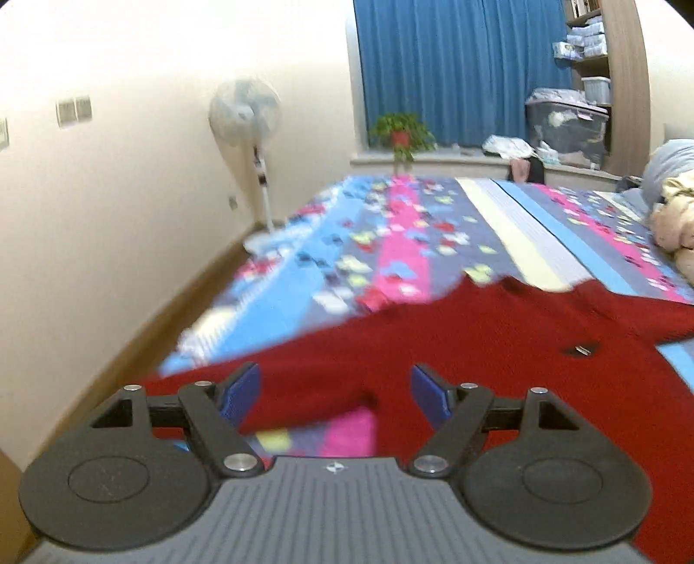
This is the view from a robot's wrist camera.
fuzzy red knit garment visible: Yes.
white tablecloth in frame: No.
